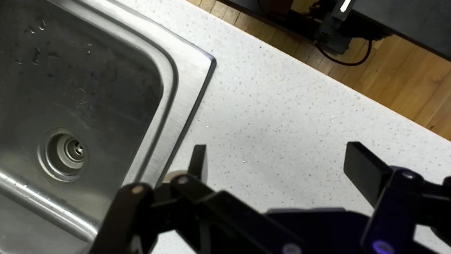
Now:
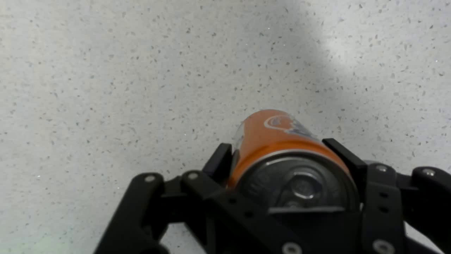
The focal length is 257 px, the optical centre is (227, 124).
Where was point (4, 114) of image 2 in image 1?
out of view
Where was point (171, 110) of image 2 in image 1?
out of view
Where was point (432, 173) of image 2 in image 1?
on the gripper
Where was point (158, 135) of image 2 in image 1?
out of view
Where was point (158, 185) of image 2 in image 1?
on the gripper
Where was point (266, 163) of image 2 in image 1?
out of view
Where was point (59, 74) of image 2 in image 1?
out of view
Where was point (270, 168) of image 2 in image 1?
out of view
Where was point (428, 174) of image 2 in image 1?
on the gripper
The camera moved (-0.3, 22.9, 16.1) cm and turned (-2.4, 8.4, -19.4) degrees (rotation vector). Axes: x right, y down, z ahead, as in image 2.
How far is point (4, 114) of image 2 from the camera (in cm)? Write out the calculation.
Match in image 1: out of view, so can't triangulate
Estimated depth: about 22.5 cm
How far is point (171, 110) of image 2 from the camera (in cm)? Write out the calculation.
Match in image 1: out of view, so can't triangulate
Estimated depth: about 21.6 cm
